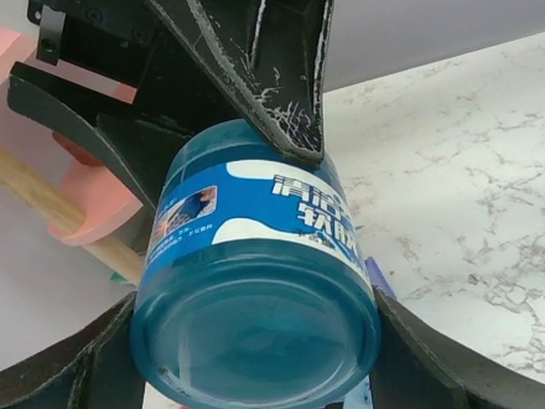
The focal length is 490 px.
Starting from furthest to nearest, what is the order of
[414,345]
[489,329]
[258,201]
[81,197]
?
[81,197]
[489,329]
[258,201]
[414,345]

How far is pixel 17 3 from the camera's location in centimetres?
21.1

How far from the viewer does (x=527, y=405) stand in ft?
0.21

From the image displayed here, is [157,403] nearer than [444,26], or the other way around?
[157,403]

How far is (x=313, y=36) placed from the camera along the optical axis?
0.17 meters

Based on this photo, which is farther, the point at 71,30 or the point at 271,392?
the point at 71,30

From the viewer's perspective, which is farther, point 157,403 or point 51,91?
point 157,403

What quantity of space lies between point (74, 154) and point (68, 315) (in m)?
0.21

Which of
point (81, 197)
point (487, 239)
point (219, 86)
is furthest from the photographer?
point (81, 197)

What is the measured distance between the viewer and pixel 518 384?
0.08 meters

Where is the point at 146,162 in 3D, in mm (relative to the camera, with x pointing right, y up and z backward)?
(-53, 17, -205)

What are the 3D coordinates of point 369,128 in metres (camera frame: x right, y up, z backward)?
(0.133, 0.103, -0.675)

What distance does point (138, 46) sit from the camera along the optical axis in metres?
0.22

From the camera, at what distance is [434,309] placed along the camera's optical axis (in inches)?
18.17

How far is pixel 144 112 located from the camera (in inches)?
8.77

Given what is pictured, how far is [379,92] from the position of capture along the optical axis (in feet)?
2.34

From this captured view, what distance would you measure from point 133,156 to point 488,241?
39.0 cm

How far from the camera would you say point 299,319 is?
0.372 ft

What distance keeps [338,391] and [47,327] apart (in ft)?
1.85

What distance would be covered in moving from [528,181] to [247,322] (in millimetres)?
472

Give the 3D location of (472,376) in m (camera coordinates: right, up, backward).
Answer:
(0.034, -0.029, -0.082)

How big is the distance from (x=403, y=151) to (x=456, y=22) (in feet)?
0.81

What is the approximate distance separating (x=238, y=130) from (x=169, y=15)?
4.1 centimetres
